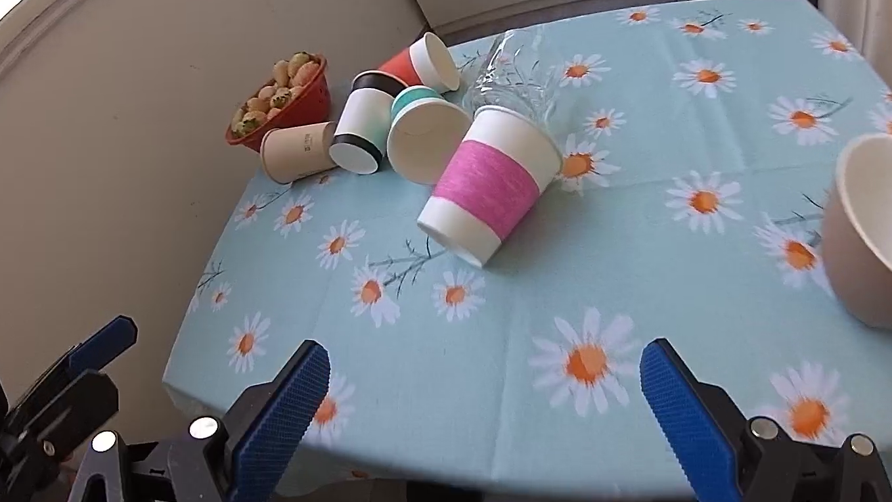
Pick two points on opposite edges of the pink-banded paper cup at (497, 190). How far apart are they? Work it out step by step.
Actual span ~ 6.1 cm
Opposite edges: (451, 158), (527, 212)
Span in the image = sqrt((527 - 451)**2 + (212 - 158)**2) = 93 px
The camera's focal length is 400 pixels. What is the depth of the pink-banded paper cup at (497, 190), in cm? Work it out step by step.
Depth = focal length * actual span / span in the image = 400 * 6.1 / 93 = 26.2 cm
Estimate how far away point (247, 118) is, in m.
0.437
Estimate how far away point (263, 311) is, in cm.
34.2
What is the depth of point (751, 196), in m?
0.227
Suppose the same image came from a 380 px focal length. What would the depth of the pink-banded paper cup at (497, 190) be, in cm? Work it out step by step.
Depth = focal length * actual span / span in the image = 380 * 6.1 / 93 = 24.9 cm
